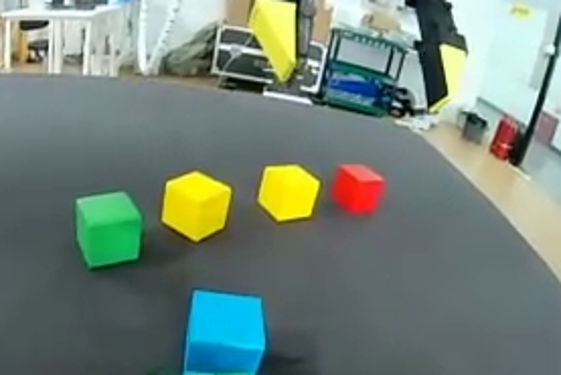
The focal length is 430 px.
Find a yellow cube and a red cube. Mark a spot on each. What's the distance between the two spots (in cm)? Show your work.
Yellow cube: pixel (195, 205), depth: about 25.9 cm
Red cube: pixel (357, 185), depth: about 32.8 cm
Gap across the image: about 12.7 cm
Depth gap = 32.8 - 25.9 = 6.9 cm
Total distance = sqrt(gap across the image^2 + depth gap^2) = sqrt(12.7^2 + 6.9^2) = 14.5 cm
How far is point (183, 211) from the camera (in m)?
0.266
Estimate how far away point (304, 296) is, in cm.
24.1
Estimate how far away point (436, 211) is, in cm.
37.2
